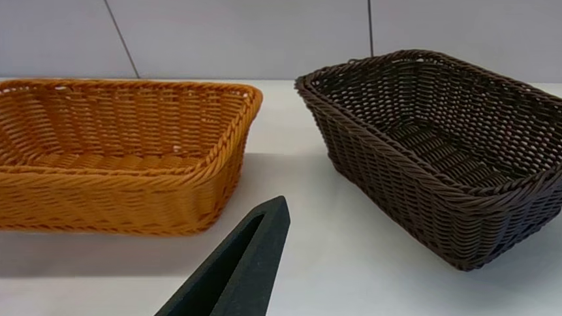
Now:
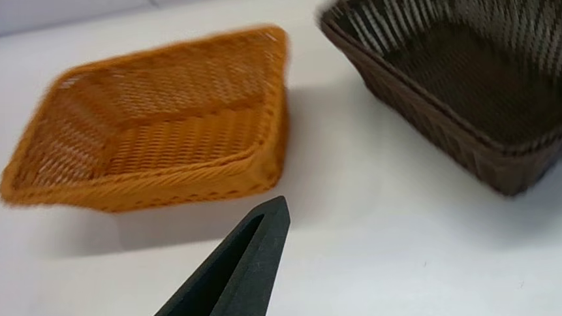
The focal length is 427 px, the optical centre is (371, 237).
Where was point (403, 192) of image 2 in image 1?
[355, 257]
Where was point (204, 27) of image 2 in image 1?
hidden
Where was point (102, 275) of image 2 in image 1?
out of view
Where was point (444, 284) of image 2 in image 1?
out of view
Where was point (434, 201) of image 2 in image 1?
[388, 268]
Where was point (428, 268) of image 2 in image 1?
out of view
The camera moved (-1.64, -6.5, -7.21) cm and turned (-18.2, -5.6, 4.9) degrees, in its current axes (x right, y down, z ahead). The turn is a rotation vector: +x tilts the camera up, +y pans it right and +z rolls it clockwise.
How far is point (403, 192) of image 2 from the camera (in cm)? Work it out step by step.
In image 1: (355, 257)
Lens distortion: small
Corrected for the turn = (355, 257) rotated by (18.2, 5.6, -4.9) degrees = (393, 118)
Disparity in y = 118 - 192 = -74 px
Pixels from centre = 118 - 237 = -119 px
Depth = (focal length × move down - pixels from centre × move ahead) / disparity = (427 × (-6.5) - (-119) × (-7.21)) / (-74) = (-2775.5 - 857.99) / (-74) = -3633.49 / (-74) = 49.1 cm
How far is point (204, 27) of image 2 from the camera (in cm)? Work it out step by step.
In image 1: hidden, so can't triangulate
Estimated depth ≈ 69.8 cm
